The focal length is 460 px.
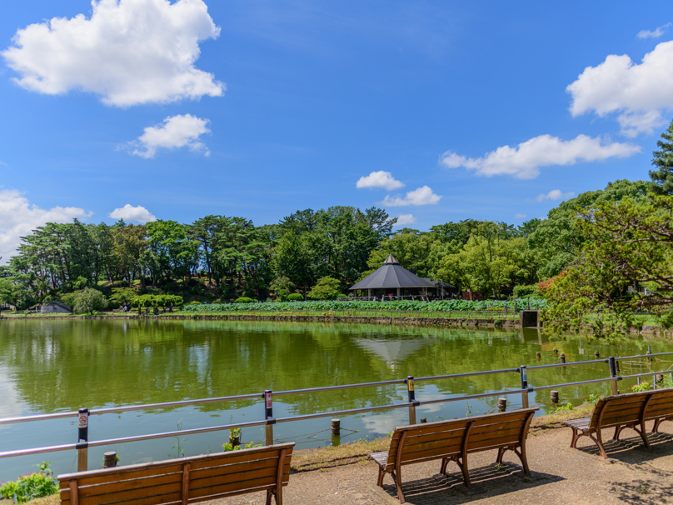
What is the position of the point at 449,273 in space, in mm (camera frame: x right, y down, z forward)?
(10561, 2022, 42384)

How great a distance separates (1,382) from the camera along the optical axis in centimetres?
1487

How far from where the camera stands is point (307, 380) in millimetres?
13728

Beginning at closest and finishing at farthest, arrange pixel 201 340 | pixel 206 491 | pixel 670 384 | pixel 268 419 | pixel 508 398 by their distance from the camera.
pixel 206 491 < pixel 268 419 < pixel 670 384 < pixel 508 398 < pixel 201 340

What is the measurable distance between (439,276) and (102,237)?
5456cm

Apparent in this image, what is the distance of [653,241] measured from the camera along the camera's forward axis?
3.71 metres

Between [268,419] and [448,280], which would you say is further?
[448,280]

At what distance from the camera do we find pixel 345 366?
1625 centimetres

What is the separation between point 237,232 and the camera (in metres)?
69.9

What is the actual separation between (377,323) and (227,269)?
38.6m

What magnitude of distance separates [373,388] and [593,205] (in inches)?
368

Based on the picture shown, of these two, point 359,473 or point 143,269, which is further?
point 143,269

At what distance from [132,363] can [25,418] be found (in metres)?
16.2

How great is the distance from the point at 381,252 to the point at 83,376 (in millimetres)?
43244

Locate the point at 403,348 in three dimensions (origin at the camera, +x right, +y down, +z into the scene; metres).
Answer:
(3.09, 4.44, 20.83)

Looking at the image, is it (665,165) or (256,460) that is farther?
(665,165)

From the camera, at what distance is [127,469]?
2.94 m

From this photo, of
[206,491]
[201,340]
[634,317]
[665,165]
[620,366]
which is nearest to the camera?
[206,491]

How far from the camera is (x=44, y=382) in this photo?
48.4 feet

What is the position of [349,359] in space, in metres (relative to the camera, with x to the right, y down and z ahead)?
(0.52, 4.22, 17.87)

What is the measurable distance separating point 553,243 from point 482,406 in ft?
117

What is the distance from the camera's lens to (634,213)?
3601mm

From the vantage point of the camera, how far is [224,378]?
14413 millimetres
